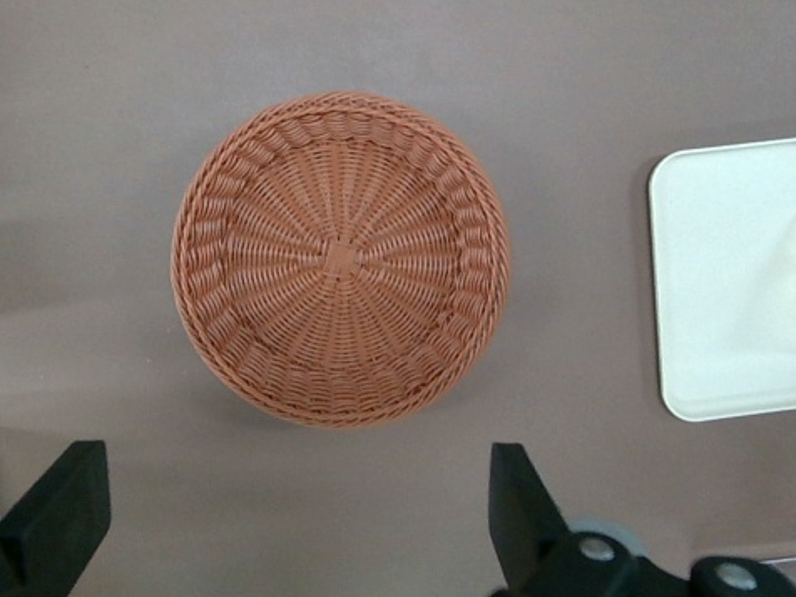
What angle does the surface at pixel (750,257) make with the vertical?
90 degrees.
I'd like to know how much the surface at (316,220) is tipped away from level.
3 degrees.
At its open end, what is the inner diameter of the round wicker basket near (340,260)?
27 centimeters.
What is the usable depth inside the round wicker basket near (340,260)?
5 centimeters.
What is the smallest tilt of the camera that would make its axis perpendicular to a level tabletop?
12 degrees.
